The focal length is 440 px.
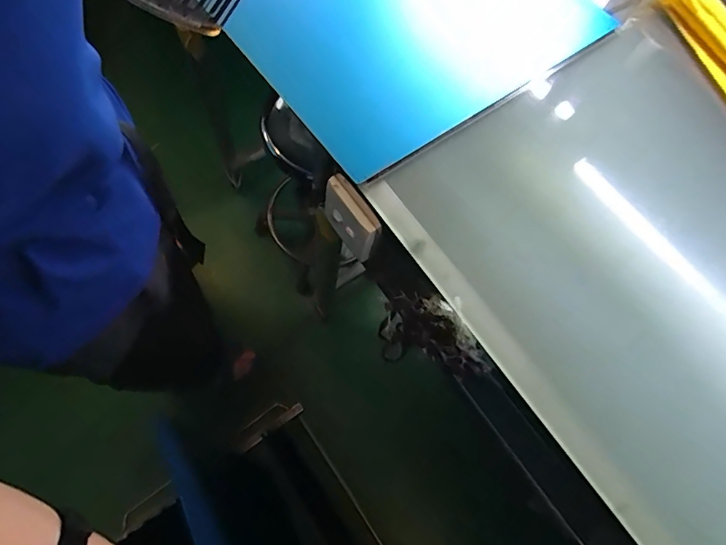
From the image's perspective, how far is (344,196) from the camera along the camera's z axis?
51.3 cm

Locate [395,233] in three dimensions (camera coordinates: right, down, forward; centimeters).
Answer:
(3.3, -4.1, 46.3)

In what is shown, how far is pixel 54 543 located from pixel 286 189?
3.205 feet

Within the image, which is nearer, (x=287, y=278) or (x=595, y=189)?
(x=595, y=189)

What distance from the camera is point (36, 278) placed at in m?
0.30

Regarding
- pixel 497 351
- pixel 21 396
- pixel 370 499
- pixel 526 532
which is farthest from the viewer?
pixel 370 499

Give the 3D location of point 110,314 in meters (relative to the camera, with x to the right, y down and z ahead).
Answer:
(-0.261, 0.043, 0.426)

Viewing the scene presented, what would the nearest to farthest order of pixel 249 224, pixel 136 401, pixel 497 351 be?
pixel 497 351 < pixel 136 401 < pixel 249 224

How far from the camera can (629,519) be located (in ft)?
1.26

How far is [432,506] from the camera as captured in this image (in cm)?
114.9

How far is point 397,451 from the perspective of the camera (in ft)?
4.07

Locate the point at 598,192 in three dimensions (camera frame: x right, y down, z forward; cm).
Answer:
(42.8, -14.7, 84.4)

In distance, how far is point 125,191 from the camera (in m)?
0.38

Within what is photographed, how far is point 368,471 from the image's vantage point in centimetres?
123.6

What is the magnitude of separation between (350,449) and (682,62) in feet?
3.69

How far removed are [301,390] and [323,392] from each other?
68 millimetres

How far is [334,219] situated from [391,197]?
0.11 meters

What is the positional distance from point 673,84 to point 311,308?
0.99 metres

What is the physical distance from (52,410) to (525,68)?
0.97m

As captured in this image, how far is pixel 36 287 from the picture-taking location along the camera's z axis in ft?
1.01

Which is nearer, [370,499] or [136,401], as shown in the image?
[136,401]

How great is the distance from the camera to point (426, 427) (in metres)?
1.23

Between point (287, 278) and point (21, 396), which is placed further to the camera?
point (287, 278)
